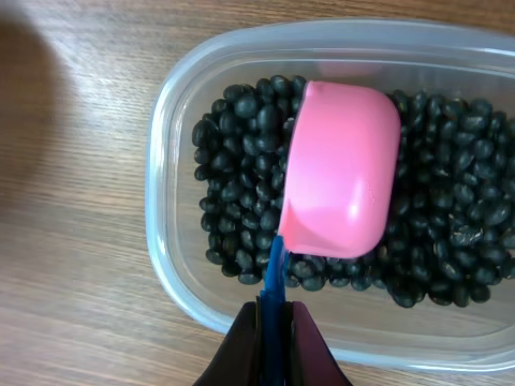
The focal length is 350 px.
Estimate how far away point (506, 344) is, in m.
0.12
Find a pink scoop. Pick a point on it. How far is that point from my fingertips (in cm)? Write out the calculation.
Where the fingertips would meet: at (274, 320), depth ≈ 9.5 cm
Pink scoop: at (347, 132), depth ≈ 13.1 cm
Ahead = object depth - fingertip depth = 13.1 - 9.5 = 3.6 cm
Right of the fingertips ≈ 2.7 cm
Down from the fingertips ≈ -5.7 cm
Distance = √(ahead² + right² + down²) = √(3.6² + 2.7² + (-5.7)²) = 7.3 cm
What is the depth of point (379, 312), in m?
0.20
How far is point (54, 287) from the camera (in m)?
0.24
